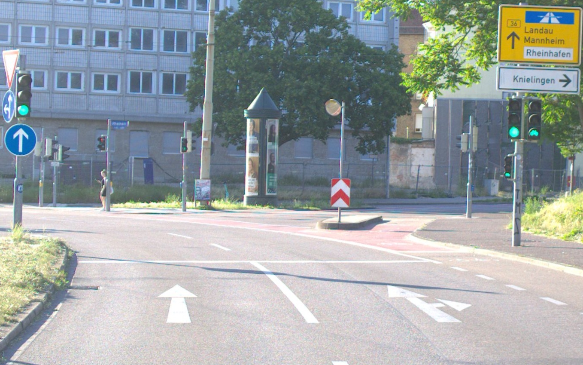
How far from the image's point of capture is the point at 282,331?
46.6ft

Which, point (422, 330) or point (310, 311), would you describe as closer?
point (422, 330)

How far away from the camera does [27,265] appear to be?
812 inches

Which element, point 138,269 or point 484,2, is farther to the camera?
point 484,2

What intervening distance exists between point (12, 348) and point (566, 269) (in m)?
12.9

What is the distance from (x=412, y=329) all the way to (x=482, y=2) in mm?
36118

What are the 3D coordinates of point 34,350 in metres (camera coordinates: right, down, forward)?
(-2.20, 1.43, 12.63)

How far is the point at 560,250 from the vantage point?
27.8 meters

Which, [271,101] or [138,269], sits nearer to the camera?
[138,269]

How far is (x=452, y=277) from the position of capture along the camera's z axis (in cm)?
2163

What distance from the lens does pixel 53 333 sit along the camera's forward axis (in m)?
13.9

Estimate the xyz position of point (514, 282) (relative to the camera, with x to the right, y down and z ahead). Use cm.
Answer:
(317, 141, 2076)

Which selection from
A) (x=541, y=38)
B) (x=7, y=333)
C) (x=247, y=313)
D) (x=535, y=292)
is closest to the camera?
(x=7, y=333)

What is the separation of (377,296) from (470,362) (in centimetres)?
630

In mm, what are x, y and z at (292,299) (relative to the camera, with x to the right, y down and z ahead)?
(10, 1406, 17873)

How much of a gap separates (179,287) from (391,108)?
199ft

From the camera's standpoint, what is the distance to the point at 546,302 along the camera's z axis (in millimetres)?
17593

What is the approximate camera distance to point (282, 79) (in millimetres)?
77457

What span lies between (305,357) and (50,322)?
142 inches

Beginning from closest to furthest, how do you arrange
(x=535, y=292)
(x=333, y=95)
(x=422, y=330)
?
(x=422, y=330)
(x=535, y=292)
(x=333, y=95)

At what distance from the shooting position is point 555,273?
2272 centimetres

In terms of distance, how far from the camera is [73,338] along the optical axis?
13628 mm

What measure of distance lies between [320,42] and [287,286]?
200 feet
